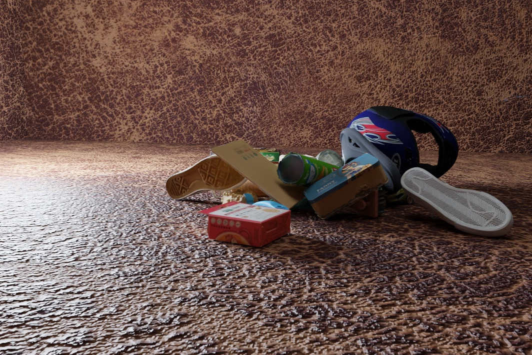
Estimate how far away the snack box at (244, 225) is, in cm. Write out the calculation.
Edge pixels: (198, 212), (290, 225)
Real size across the line of sight ≈ 16.2 cm
Size in pixels = √((290 − 198)² + (225 − 212)²) = 93 px
Focal length ≈ 460 px
Distance = focal length × real size ÷ size in pixels = 460 × 16.2 ÷ 93 = 80.1 cm
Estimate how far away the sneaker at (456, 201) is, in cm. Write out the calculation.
Edge pixels: (401, 184), (512, 226)
Real size across the line of sight ≈ 23.9 cm
Size in pixels = √((512 − 401)² + (226 − 184)²) = 119 px
Distance = focal length × real size ÷ size in pixels = 460 × 23.9 ÷ 119 = 92.4 cm
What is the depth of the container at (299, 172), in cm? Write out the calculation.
Edge pixels: (277, 168), (320, 178)
Real size across the line of sight ≈ 11.0 cm
Size in pixels = √((320 − 277)² + (178 − 168)²) = 44 px
Distance = focal length × real size ÷ size in pixels = 460 × 11.0 ÷ 44 = 115.0 cm
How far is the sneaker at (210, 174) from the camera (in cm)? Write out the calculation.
Edge pixels: (167, 192), (244, 176)
Real size across the line of sight ≈ 18.7 cm
Size in pixels = √((244 − 167)² + (192 − 176)²) = 79 px
Distance = focal length × real size ÷ size in pixels = 460 × 18.7 ÷ 79 = 108.9 cm
